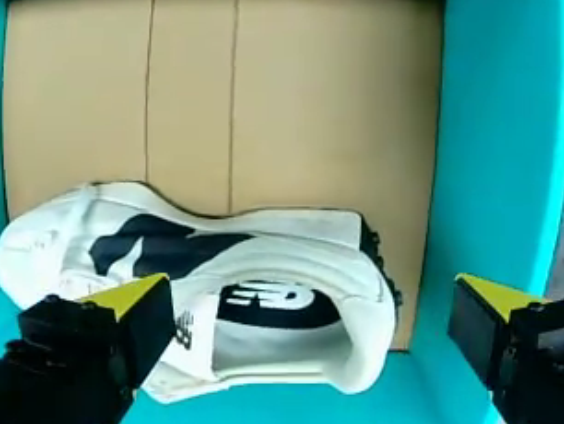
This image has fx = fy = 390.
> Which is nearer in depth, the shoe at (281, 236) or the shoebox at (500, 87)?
Comparing how far the shoe at (281, 236) and the shoebox at (500, 87) are from the camera, the nearer is the shoebox.
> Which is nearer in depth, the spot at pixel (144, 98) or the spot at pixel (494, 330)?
Comparing how far the spot at pixel (144, 98) and the spot at pixel (494, 330) are from the camera, the nearer is the spot at pixel (494, 330).
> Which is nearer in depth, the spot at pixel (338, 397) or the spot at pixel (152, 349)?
Comparing how far the spot at pixel (338, 397) and the spot at pixel (152, 349) are from the camera, the nearer is the spot at pixel (152, 349).
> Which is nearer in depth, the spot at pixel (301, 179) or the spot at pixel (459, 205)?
Comparing how far the spot at pixel (301, 179) and the spot at pixel (459, 205) are from the camera, the nearer is the spot at pixel (459, 205).
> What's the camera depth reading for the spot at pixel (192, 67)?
From the lens, the spot at pixel (192, 67) is about 249 mm away.
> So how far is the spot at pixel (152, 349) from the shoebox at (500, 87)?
The segment joining the spot at pixel (152, 349) and the shoebox at (500, 87) has a length of 191 mm.
